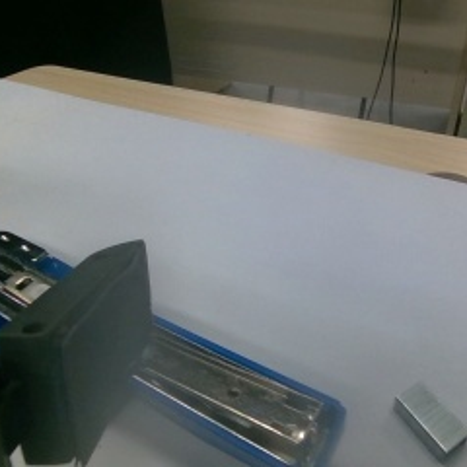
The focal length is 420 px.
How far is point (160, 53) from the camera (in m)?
1.20
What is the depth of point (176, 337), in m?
0.15
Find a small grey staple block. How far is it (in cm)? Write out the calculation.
Pixel: (434, 423)
Endpoints: (417, 434), (443, 407)
Size in the image = √((443 - 417)² + (434 - 407)²) = 37 px
Physical size ≈ 1.3 cm
Depth = focal length × physical size / size in the image = 420 × 1.3 / 37 = 14.8 cm
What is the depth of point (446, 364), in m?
0.17
